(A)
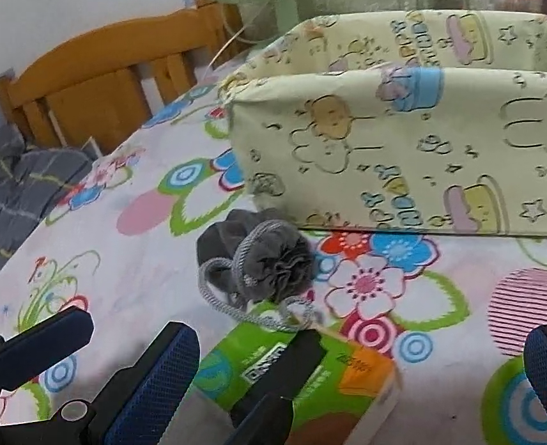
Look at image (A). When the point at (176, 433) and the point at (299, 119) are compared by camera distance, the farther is the point at (299, 119).
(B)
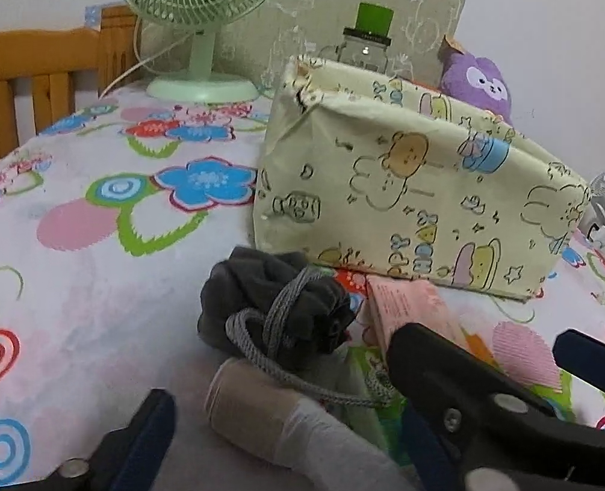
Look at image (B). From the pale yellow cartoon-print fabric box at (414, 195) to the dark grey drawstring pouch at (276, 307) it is 95 millimeters.
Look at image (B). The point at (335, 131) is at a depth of 159 millimeters.
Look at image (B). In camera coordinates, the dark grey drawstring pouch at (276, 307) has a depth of 133 millimeters.
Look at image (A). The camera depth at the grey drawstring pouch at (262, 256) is 185 millimeters.
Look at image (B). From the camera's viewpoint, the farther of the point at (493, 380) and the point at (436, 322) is the point at (436, 322).
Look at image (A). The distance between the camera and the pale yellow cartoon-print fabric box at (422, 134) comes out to 168 millimeters.
